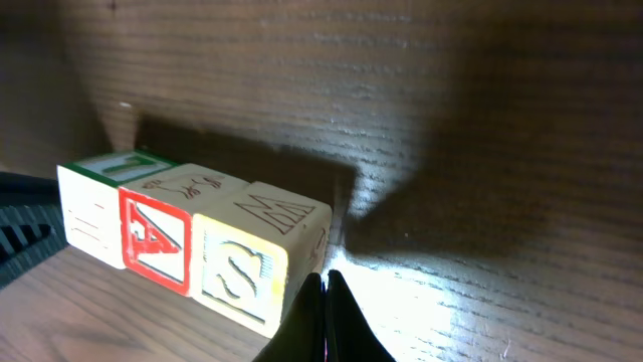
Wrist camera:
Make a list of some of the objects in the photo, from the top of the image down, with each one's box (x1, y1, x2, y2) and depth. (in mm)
1. wooden letter block: [57, 151, 175, 268]; 103 mm
2. wooden letter block: [120, 164, 248, 296]; 94 mm
3. wooden letter block: [191, 182, 332, 338]; 83 mm

